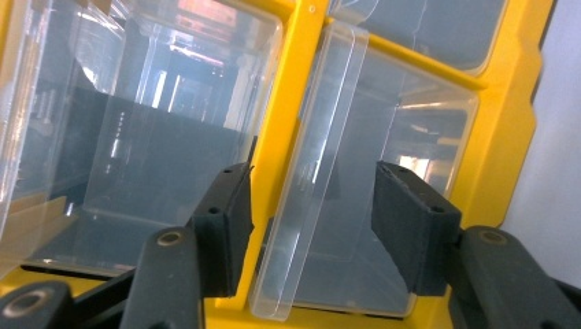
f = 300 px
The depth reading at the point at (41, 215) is 0.107 metres.
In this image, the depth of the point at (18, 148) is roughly 0.092 metres.
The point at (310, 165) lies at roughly 0.116 metres from the camera.
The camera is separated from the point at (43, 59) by 0.093 metres.
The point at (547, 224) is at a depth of 0.121 metres.
